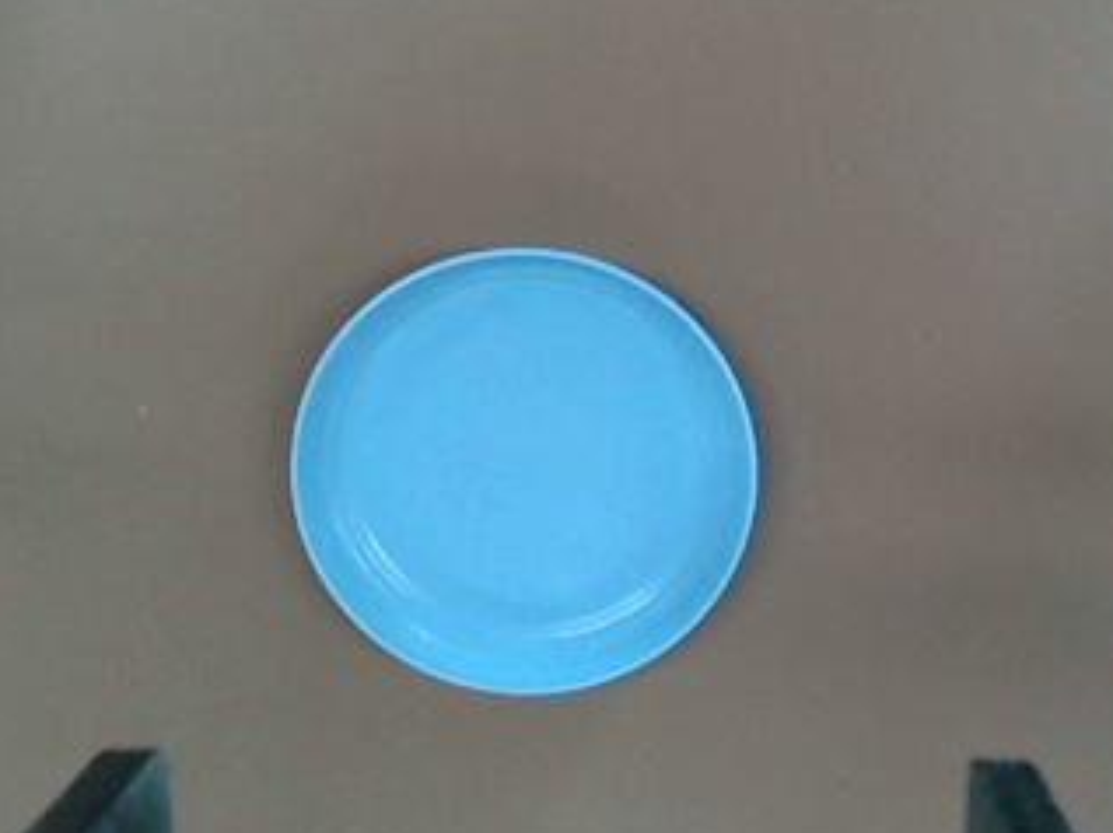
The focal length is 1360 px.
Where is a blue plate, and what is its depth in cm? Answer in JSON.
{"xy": [526, 432], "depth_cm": 59.6}
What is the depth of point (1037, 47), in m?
0.57
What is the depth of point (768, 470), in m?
0.60
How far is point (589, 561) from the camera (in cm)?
60.6
